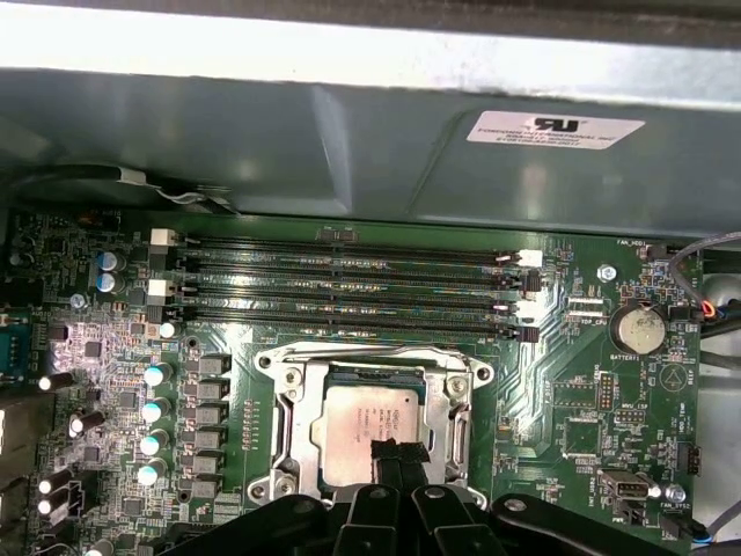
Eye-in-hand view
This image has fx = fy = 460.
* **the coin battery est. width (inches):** 0.9
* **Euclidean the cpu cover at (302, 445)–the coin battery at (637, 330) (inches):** 5.9
